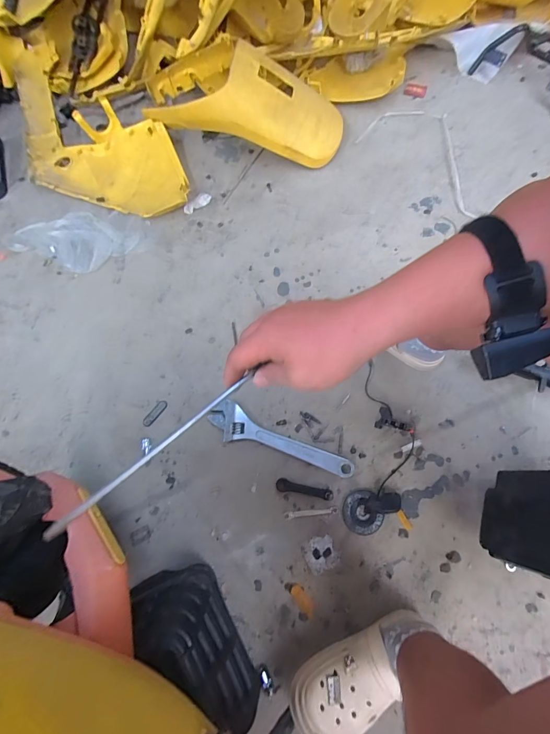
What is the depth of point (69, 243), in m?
0.936
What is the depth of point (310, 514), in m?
0.701
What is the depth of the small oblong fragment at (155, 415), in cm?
78.6
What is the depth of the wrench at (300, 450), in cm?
74.3
